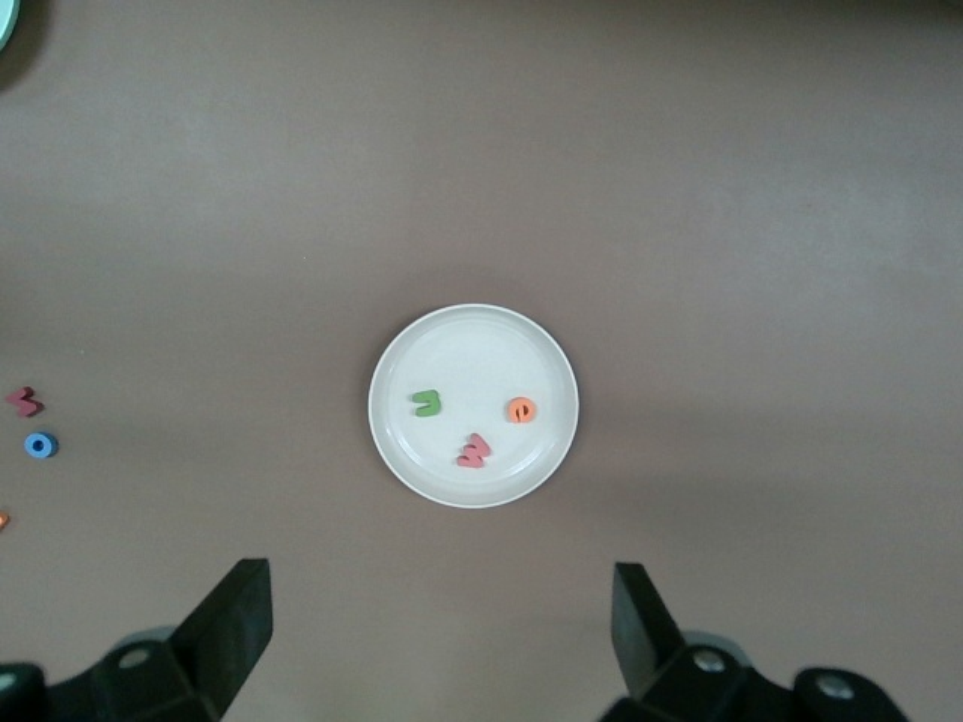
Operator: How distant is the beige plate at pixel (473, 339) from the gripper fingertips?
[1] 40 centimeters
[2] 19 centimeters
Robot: [1]
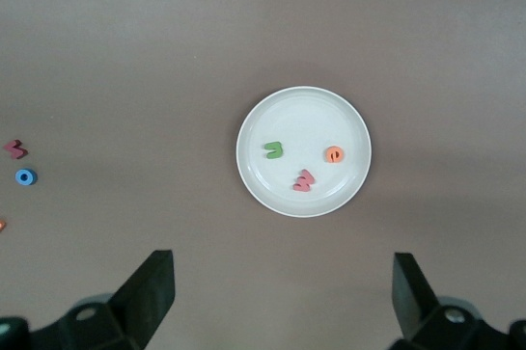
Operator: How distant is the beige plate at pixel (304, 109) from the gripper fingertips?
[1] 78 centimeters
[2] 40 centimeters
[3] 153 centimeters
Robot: [2]
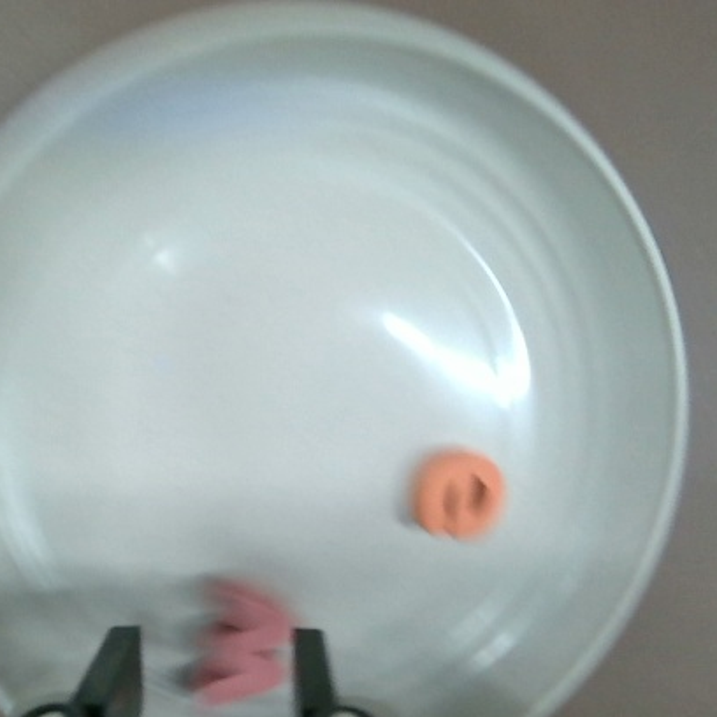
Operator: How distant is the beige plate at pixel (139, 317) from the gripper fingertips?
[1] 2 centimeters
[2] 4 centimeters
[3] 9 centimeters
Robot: [3]
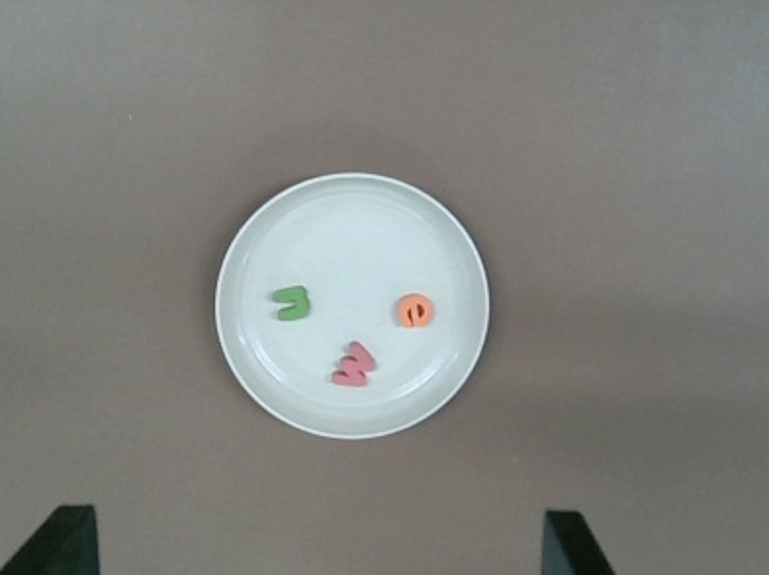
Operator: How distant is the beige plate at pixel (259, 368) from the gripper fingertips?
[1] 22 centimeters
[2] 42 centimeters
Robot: [2]
